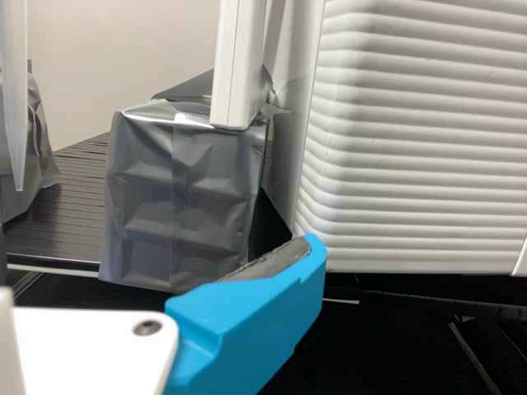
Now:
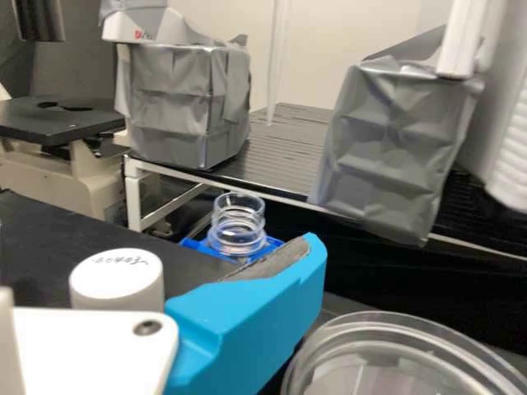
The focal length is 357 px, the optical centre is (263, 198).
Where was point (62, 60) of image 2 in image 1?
out of view
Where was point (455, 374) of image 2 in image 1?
out of view
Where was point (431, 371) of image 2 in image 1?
out of view
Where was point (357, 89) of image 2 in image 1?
[128, 141]
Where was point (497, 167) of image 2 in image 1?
[297, 219]
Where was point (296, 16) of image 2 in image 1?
[133, 30]
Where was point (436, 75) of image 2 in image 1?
[212, 125]
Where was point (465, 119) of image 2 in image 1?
[254, 173]
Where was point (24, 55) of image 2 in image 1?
out of view
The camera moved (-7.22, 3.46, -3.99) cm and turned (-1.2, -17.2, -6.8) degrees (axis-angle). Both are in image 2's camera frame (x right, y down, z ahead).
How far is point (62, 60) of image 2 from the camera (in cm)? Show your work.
Match in image 1: out of view, so can't triangulate
Depth by eye ≈ 102.5 cm
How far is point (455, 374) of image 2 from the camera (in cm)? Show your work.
Match in image 1: out of view, so can't triangulate
Depth by eye ≈ 15.3 cm
